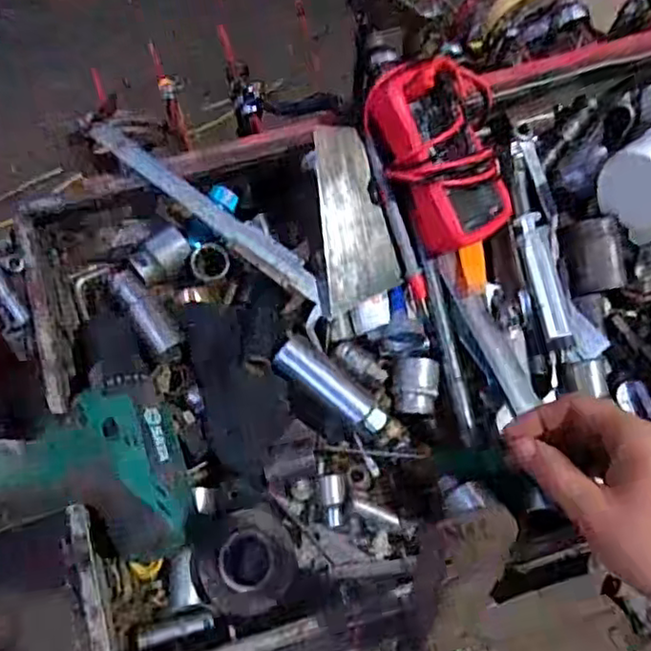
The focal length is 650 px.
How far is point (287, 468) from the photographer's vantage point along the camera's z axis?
46.7 centimetres

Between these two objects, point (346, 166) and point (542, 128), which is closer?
point (346, 166)

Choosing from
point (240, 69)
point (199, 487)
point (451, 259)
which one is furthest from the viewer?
point (240, 69)

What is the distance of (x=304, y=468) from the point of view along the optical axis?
47.1cm

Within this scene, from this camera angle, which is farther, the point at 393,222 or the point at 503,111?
the point at 503,111

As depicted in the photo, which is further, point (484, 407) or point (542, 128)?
point (542, 128)

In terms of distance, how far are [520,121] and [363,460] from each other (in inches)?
12.33

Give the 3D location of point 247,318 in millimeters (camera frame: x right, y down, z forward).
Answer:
(-60, -6, 505)

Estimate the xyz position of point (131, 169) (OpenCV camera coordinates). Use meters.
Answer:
(-0.146, -0.117, 0.491)

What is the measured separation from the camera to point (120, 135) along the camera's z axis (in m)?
0.50

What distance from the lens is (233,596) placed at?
1.366ft

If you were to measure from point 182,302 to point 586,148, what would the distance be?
353mm

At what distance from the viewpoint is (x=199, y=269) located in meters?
0.51

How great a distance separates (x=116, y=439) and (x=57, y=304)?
0.15m

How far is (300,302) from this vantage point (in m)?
0.49

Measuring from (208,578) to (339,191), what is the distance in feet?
0.93

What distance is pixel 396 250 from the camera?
0.50 m

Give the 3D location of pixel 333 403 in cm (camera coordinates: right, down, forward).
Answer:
(0.6, 5.5, 46.1)

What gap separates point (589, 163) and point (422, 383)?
23.0cm

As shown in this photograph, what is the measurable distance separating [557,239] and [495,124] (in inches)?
4.81

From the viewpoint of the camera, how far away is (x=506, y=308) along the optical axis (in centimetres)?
49.7

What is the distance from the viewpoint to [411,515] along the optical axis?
0.48 metres

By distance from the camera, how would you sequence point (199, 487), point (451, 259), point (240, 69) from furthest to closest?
point (240, 69)
point (451, 259)
point (199, 487)
